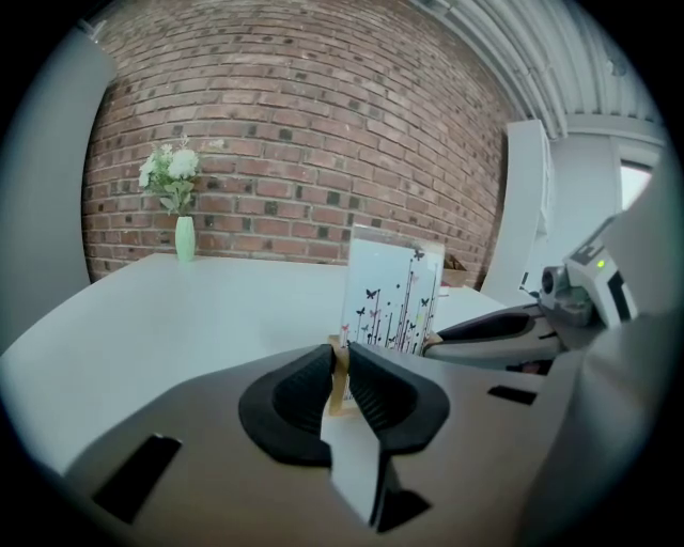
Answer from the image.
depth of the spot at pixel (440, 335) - 0.131 m
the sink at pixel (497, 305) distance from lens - not in frame
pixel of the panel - (392, 294)
